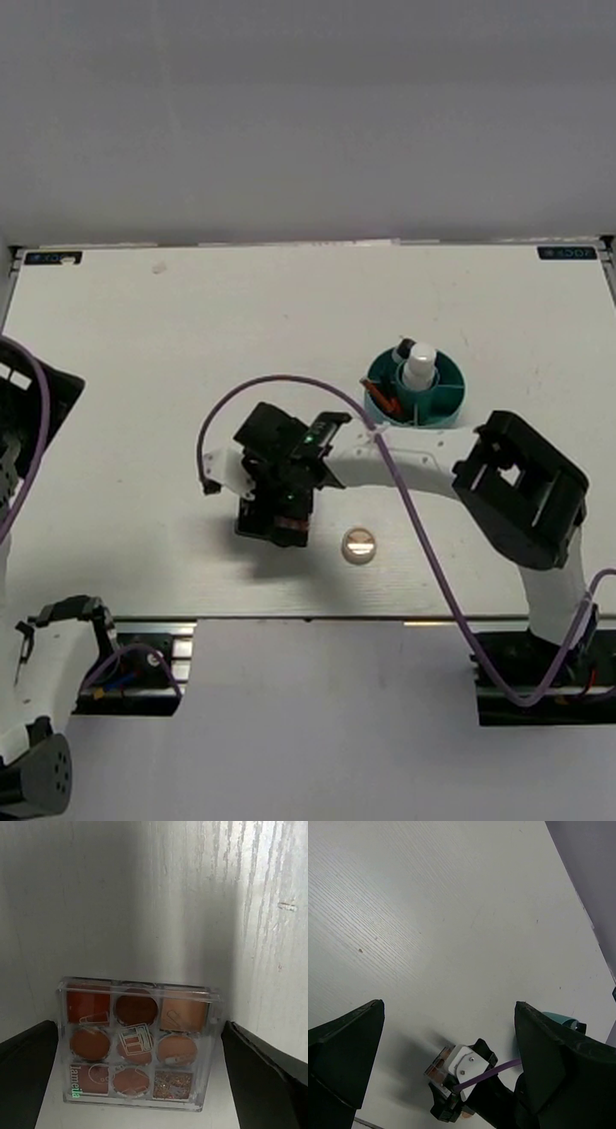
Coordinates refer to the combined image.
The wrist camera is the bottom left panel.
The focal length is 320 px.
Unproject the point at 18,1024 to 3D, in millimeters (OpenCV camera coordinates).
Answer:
(-64, 24, 147)

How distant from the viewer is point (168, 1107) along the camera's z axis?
0.163 m

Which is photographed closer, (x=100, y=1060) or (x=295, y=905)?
(x=295, y=905)

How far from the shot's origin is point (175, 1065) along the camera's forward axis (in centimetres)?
14.8

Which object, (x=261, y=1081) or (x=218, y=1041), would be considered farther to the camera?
(x=218, y=1041)

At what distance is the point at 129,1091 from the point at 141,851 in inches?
4.36

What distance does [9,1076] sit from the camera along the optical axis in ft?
0.324

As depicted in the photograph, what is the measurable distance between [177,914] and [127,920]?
0.065 feet

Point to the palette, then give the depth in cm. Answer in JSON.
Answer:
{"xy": [135, 1042], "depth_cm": 14.3}

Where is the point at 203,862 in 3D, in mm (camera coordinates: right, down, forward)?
(18, -41, 117)

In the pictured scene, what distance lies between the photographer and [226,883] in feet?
0.394

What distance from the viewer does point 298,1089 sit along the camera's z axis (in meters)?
0.074

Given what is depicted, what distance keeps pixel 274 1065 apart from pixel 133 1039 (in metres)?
0.068

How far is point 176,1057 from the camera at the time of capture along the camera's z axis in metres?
0.146

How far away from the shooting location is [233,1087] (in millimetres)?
130

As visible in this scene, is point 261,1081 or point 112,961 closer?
point 261,1081

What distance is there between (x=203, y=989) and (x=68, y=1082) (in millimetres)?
82

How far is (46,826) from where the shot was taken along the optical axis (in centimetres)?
11.3
